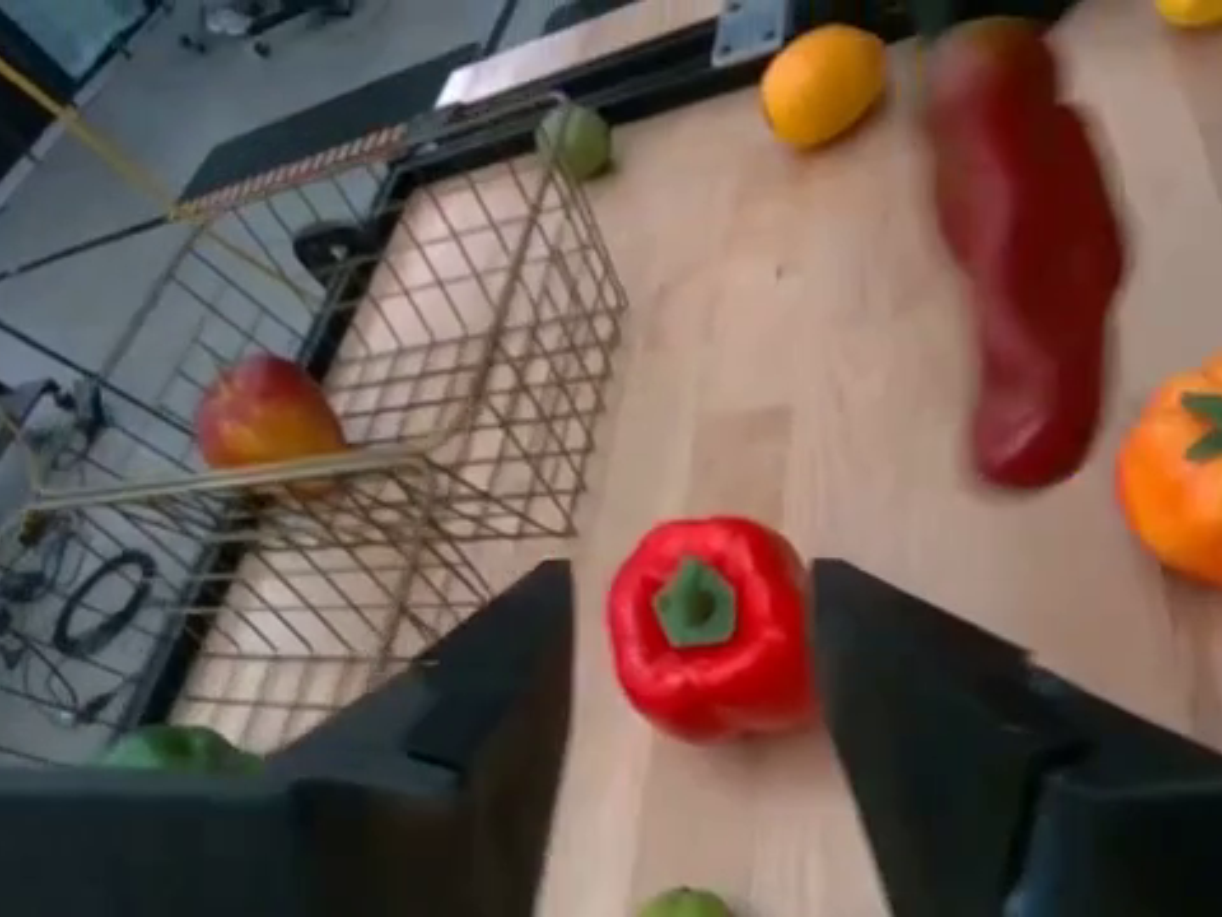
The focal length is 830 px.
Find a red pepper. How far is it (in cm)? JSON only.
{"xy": [703, 602], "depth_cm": 27.6}
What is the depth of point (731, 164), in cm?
52.7
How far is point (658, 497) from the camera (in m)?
0.403
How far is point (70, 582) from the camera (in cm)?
217.4
